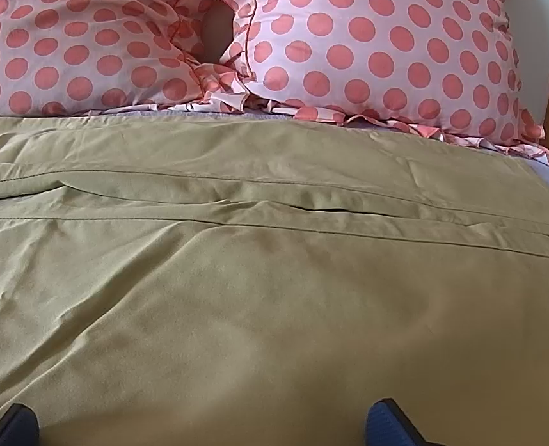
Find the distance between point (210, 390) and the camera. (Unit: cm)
11.3
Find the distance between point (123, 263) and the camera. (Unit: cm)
16.0
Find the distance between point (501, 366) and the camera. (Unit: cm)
13.3
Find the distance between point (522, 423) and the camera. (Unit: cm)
11.0
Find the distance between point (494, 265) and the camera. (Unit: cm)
19.5
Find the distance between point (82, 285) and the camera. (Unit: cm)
14.9
